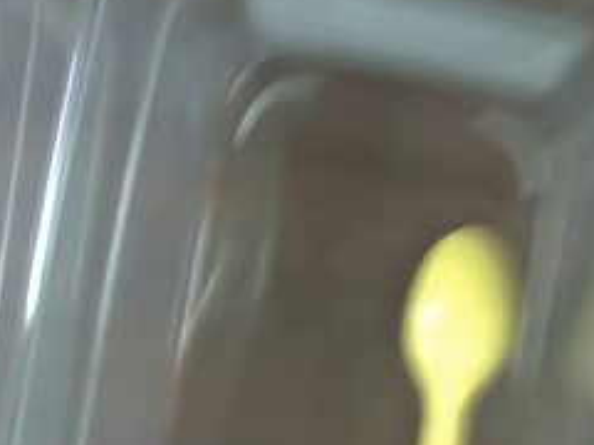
the surface at (362,428) camera depth (cm): 25.9
the surface at (266,166) / the surface at (367,110) distance (cm): 3.8
measured depth of the surface at (266,166) (cm): 26.8
the surface at (139,110) depth estimate (cm): 27.4
